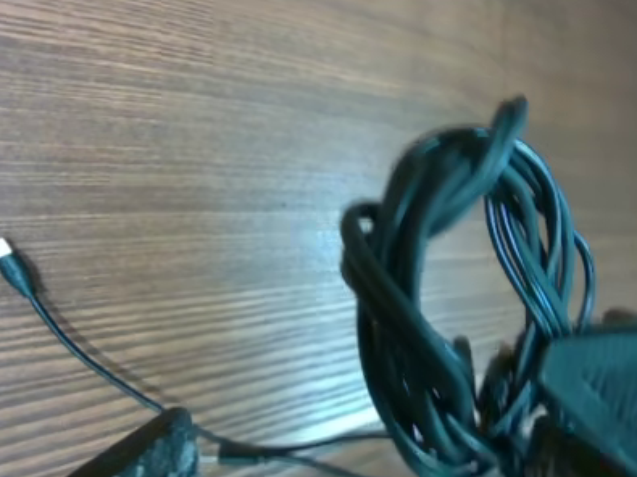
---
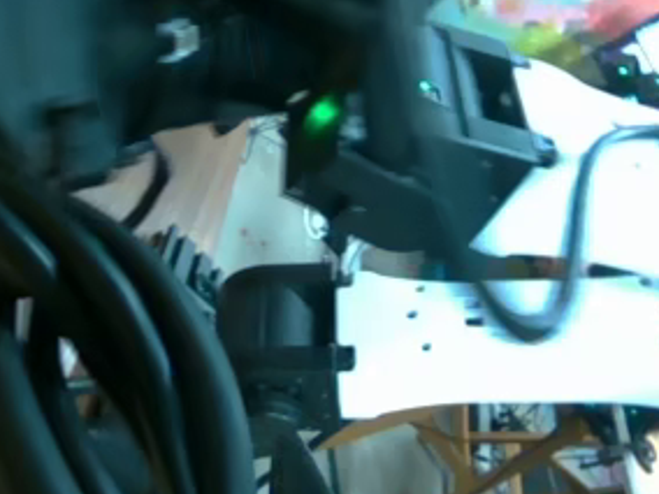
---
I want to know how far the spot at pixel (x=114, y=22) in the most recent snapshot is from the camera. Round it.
16 cm.
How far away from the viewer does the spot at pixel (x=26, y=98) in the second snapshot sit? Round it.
Approximately 13 cm.
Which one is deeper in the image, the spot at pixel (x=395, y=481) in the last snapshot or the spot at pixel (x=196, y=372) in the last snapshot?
The farther one is the spot at pixel (x=395, y=481) in the last snapshot.
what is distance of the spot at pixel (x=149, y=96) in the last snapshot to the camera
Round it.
Roughly 19 cm from the viewpoint.
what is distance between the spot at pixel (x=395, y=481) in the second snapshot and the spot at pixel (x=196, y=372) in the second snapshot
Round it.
Just about 249 cm.
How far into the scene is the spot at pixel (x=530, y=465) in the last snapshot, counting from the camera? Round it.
That's 220 cm.
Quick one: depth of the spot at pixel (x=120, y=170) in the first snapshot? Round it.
Close to 28 cm.
